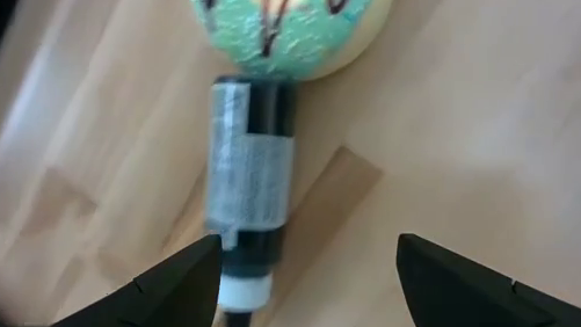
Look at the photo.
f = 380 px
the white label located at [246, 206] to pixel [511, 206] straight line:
108 millimeters
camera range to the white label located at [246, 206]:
145 millimeters
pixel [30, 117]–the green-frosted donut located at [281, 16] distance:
157 millimeters
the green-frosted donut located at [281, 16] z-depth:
139 millimeters
